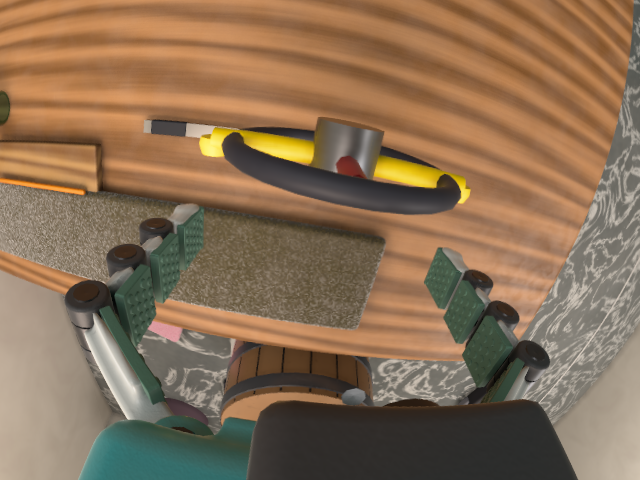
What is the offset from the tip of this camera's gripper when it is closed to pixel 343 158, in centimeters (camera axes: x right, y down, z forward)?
(1.5, -5.8, 5.2)

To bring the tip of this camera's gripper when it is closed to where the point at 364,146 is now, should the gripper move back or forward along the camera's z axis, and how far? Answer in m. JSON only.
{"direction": "forward", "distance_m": 0.056}

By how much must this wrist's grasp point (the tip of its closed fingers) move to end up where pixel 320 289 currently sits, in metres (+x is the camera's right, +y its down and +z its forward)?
(0.000, 0.068, 0.291)

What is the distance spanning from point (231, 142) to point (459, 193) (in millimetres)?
154

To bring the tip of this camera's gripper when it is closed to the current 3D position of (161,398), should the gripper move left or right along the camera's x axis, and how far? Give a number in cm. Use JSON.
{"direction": "left", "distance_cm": 3.6}

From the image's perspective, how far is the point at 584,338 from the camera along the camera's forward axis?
5.285ft

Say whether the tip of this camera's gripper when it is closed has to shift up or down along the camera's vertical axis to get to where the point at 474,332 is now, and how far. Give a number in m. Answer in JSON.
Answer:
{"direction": "down", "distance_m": 0.035}

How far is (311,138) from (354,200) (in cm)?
16.6

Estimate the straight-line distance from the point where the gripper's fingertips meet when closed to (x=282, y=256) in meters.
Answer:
0.271

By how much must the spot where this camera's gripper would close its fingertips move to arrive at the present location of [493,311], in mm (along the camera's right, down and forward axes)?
(66, 24, -46)

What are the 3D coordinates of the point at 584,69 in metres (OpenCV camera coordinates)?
(0.412, -0.265, 0.303)

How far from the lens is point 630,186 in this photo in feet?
3.566

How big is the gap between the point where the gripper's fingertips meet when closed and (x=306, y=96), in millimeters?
263

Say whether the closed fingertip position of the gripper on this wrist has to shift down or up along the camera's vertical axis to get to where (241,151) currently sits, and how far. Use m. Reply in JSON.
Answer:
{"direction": "up", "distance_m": 0.054}

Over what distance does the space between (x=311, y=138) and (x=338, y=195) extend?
6.50 inches

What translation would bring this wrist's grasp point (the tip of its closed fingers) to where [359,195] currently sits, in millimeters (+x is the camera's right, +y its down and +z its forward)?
(19, -25, 1)

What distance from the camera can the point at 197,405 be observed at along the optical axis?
1.779m

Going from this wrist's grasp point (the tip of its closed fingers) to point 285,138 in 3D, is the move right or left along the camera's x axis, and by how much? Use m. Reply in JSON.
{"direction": "left", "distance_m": 0.026}

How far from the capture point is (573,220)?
16.56 inches

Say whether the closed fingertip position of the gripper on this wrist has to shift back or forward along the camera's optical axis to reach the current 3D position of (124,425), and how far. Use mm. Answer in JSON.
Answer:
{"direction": "back", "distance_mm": 116}
